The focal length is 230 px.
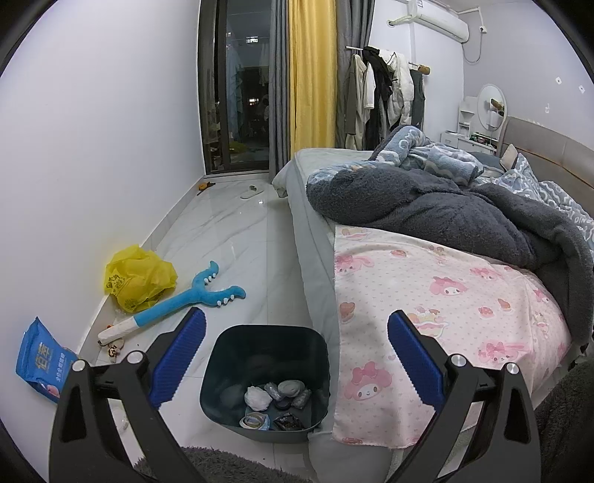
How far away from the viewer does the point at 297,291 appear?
93.5 cm

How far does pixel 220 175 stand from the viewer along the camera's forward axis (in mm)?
2266

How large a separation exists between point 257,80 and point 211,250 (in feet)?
6.240

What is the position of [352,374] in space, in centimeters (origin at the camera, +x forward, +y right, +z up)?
(25.6, 7.3, -16.5)

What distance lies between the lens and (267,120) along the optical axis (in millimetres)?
2166

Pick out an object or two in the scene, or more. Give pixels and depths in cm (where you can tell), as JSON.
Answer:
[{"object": "blue plush stick toy", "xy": [178, 301], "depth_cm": 81.1}, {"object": "bed", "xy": [315, 278], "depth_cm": 49.8}, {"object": "blue packet", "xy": [41, 358]}, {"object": "crumpled yellow plastic bag", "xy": [139, 278], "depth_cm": 77.1}, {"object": "grey rug", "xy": [230, 468]}, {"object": "dark bin", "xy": [222, 390], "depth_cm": 42.3}]

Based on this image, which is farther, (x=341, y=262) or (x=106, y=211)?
(x=106, y=211)

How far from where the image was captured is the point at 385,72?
1.427m

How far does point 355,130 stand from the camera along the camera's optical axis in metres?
1.729

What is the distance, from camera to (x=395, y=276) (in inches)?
12.70

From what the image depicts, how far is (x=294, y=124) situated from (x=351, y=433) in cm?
209.3

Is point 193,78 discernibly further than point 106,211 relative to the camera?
Yes

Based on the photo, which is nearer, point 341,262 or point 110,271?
point 341,262

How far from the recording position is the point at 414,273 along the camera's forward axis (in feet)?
1.060

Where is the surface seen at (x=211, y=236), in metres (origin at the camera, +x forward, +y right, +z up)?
(1.321, -0.512, 0.062)

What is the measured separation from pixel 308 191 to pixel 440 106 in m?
2.549

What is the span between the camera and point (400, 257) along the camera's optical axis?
364 millimetres

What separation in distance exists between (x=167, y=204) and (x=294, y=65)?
1.560m
